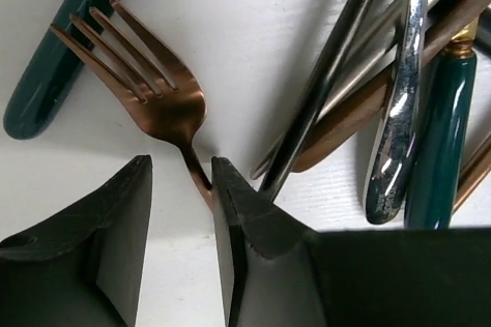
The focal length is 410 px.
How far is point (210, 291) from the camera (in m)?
0.213
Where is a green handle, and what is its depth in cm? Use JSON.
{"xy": [434, 179], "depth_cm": 13.1}
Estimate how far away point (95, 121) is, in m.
0.146
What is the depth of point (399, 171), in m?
0.135
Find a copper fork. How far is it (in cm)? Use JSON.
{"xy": [163, 98], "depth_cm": 13.2}
